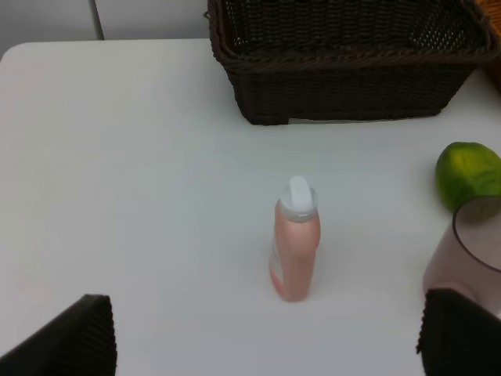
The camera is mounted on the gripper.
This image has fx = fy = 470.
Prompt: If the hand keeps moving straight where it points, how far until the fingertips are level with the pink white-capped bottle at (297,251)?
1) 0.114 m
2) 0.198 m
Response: 2

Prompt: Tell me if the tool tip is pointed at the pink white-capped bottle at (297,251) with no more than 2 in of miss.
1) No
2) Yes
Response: 1

